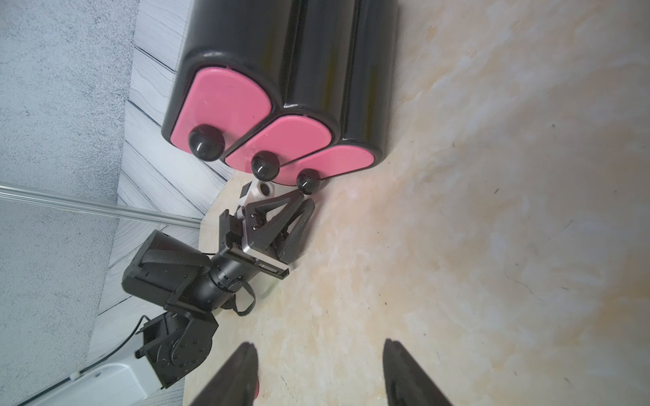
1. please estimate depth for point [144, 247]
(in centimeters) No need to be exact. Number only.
26
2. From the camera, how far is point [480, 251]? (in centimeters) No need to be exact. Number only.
16
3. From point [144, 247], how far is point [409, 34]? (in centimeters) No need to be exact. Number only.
37
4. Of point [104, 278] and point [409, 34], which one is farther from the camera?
point [104, 278]
